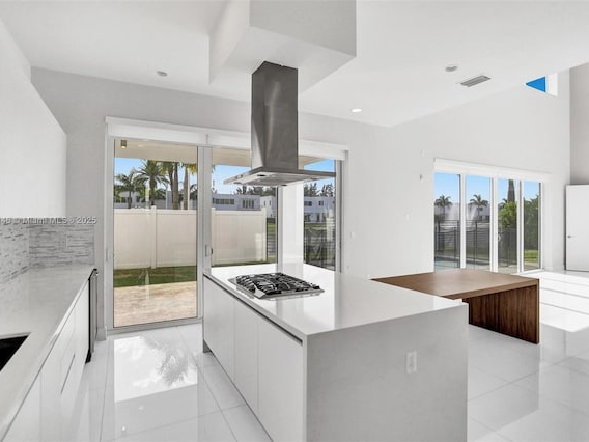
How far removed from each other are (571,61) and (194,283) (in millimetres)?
4654

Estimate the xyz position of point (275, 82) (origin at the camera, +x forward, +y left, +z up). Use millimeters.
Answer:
(2569, 144, 1037)

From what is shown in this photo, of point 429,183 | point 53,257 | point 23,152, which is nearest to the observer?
point 23,152

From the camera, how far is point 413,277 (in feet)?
12.0

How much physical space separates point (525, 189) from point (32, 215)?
933cm

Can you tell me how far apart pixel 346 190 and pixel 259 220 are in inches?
57.9

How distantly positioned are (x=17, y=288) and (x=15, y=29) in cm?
209

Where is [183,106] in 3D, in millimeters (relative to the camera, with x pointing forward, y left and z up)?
(4141, 1344, 1382)

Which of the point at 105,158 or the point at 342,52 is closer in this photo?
the point at 342,52

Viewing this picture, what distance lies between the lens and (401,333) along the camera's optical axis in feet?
5.50

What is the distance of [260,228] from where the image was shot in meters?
4.74

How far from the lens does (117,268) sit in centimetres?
399

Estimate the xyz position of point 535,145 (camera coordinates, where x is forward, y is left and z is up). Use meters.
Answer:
(8.12, -5.72, 1.78)

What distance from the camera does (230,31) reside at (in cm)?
235

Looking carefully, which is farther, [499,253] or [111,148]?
[499,253]

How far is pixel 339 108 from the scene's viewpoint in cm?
471

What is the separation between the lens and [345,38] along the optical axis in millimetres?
2329

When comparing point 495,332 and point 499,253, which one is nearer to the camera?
point 495,332

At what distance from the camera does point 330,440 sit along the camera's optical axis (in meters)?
1.51

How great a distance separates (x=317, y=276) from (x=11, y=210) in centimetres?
207

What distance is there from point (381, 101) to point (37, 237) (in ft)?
13.6

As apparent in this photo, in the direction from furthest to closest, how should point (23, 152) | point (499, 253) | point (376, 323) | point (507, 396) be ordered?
point (499, 253), point (507, 396), point (23, 152), point (376, 323)

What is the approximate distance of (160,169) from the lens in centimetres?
417
